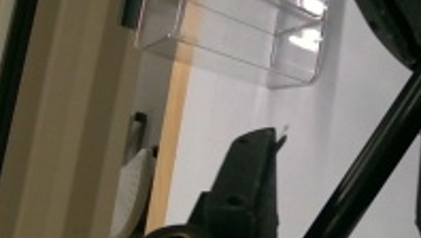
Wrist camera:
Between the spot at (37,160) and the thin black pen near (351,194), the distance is 4.7 feet.
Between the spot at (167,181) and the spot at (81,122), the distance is 3.4 feet.
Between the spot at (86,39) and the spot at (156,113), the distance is 2.3 feet.
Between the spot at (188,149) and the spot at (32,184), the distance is 3.6 feet.
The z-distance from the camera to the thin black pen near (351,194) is 0.3 feet.
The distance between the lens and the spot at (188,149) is 1.4 feet.
